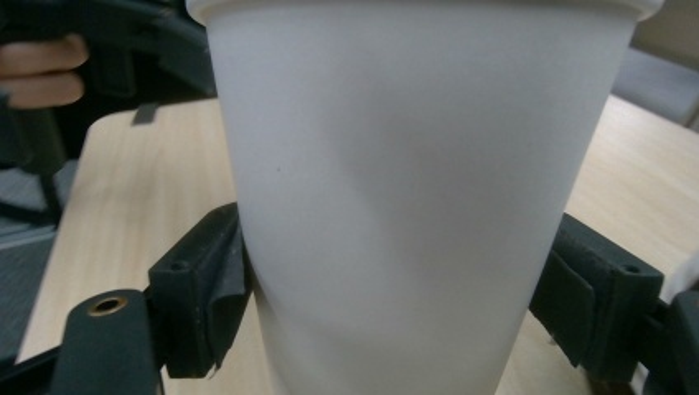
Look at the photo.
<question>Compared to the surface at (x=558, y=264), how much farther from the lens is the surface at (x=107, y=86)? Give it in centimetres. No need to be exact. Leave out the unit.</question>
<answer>12</answer>
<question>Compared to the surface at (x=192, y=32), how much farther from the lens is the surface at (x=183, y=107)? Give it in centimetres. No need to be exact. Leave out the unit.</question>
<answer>24</answer>
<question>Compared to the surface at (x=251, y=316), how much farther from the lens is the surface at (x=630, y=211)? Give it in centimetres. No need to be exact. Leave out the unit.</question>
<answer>7</answer>
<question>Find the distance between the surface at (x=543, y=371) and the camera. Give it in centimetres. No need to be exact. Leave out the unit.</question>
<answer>18</answer>
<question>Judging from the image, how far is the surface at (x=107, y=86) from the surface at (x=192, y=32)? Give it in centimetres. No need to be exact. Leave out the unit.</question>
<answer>6</answer>
